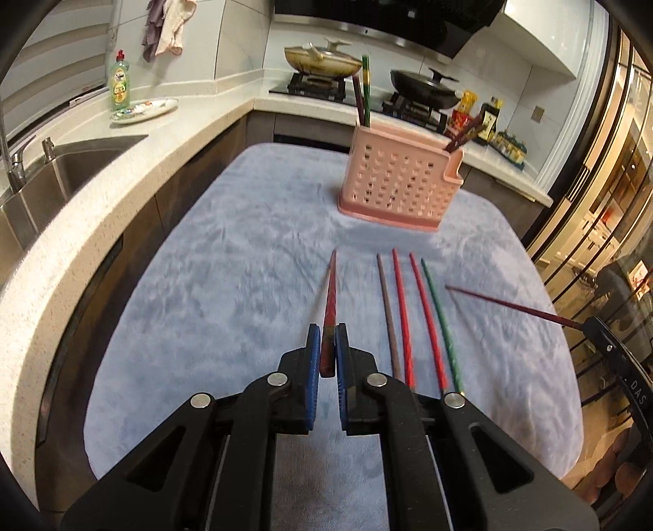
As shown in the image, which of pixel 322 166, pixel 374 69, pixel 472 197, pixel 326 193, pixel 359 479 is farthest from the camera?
pixel 374 69

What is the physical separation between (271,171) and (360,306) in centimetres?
31.5

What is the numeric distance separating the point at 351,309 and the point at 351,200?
0.594ft

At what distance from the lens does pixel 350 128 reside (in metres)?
0.708

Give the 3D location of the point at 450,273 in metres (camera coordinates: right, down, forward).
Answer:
(0.186, 0.012, 0.346)

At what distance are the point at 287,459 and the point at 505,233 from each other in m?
0.614

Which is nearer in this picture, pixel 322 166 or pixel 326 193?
pixel 326 193

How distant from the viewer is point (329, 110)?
66.1 centimetres

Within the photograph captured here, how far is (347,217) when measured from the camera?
0.390 metres

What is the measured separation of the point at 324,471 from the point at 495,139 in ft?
5.258

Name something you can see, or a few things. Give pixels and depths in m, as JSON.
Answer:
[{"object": "pink utensil basket", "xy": [398, 184], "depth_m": 0.350}]

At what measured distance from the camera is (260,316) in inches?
9.78

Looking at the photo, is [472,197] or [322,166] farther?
[472,197]

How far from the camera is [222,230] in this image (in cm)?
31.9

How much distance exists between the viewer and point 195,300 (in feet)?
0.796

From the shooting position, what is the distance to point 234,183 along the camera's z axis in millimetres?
402

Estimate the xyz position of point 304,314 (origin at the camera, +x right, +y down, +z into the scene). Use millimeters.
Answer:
(-24, 52, 260)

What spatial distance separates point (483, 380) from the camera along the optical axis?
0.767 feet
